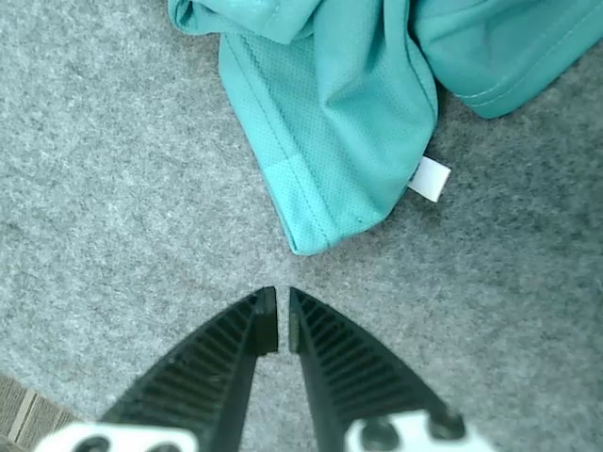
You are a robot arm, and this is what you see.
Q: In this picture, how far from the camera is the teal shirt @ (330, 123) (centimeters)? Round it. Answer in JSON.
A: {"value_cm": 16}
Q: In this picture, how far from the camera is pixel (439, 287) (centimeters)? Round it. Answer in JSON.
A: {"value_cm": 18}
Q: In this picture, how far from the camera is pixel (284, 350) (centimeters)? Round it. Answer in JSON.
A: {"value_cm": 20}
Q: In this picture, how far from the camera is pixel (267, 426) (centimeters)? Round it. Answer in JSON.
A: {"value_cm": 21}
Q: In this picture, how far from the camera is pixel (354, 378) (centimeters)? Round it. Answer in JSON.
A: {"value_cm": 9}
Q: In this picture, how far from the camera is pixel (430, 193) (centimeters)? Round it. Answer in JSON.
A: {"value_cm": 16}
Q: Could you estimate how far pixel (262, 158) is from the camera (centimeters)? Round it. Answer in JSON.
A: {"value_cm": 18}
